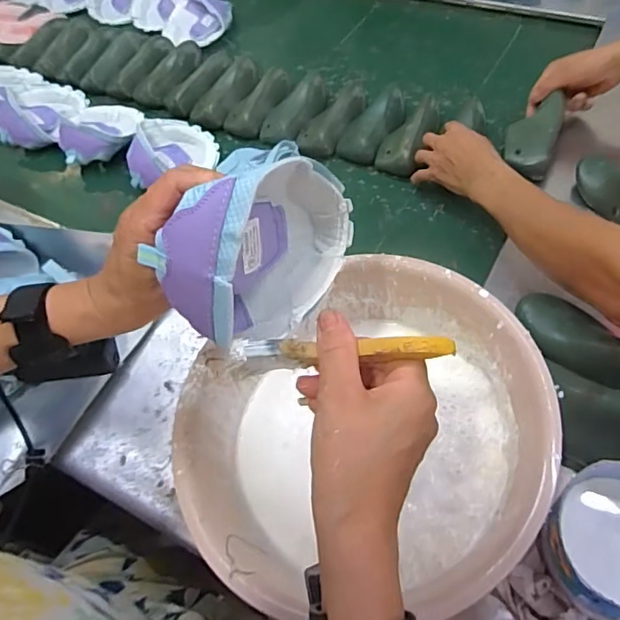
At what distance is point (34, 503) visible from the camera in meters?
0.666

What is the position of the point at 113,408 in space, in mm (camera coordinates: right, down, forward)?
(-213, 105, 626)

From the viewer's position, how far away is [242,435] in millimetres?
541

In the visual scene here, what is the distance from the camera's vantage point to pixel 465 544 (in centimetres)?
44.5

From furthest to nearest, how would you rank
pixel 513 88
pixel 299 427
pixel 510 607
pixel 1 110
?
pixel 1 110, pixel 513 88, pixel 299 427, pixel 510 607

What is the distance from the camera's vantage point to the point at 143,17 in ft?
3.816

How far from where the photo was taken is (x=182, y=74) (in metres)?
0.984

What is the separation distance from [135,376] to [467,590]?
0.428 metres

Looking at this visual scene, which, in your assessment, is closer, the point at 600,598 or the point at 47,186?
the point at 600,598

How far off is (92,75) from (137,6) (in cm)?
25.0

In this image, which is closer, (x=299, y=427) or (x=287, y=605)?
(x=287, y=605)

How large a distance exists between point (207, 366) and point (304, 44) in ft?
2.666

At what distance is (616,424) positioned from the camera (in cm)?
44.5

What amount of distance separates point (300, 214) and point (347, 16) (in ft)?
2.811

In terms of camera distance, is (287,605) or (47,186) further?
(47,186)

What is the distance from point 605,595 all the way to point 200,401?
343 millimetres

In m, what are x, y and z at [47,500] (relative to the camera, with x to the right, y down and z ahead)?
(-0.298, 0.216, 0.670)

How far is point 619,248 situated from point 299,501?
0.364 meters

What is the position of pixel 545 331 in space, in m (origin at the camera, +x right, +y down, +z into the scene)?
(0.256, 0.021, 0.548)

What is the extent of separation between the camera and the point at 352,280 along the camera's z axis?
1.784 ft

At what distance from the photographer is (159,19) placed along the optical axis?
115.8 cm

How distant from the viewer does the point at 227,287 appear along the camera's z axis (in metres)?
0.336

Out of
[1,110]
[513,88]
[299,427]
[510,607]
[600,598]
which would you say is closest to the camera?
[600,598]
